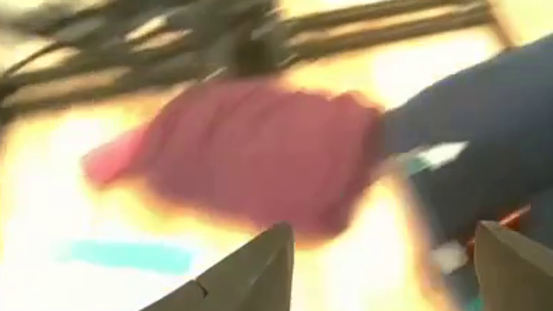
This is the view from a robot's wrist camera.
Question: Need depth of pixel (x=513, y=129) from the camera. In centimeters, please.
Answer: ~35.9 cm

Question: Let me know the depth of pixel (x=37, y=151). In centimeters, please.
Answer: ~67.1 cm

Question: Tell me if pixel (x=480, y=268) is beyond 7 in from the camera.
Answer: No

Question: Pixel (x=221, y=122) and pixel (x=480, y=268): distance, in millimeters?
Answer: ~473 mm

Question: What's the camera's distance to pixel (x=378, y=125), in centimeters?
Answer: ~52.5 cm

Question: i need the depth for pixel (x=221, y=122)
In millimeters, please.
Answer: ~553 mm

